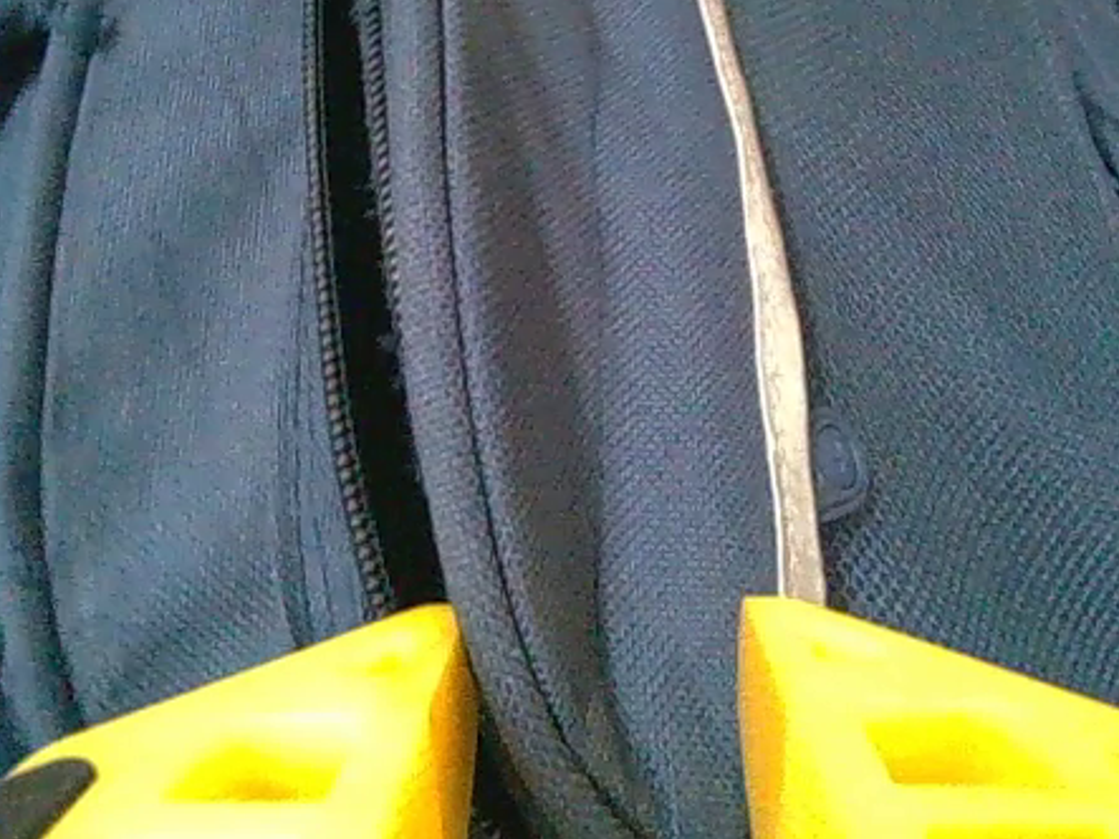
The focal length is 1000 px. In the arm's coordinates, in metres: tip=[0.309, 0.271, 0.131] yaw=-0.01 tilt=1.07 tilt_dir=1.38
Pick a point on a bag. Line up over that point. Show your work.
Bag: at (266, 221)
Spot straight below the gripper: (604, 657)
Error right in the picture ≈ -0.039 m
Error up in the picture ≈ 0.058 m
Picture right, in the arm's axes = (cos(yaw), sin(yaw)) = (cos(-0.01), sin(-0.01)) = (1.000, -0.010)
Picture up, in the arm's axes = (-sin(yaw), cos(yaw)) = (0.010, 1.000)
Move = error right × picture right + error up × picture up = -0.039 × (1.000, -0.010) + 0.058 × (0.010, 1.000) = (-0.038, 0.058) m
Target = tip + move = (0.309, 0.271) + (-0.038, 0.058) = (0.271, 0.329) m
Length of the move = √((-0.038)² + 0.058²) = 0.069 m
Lined up before the move (within 0.02 m)? 0.069 ≥ 0.02, so no
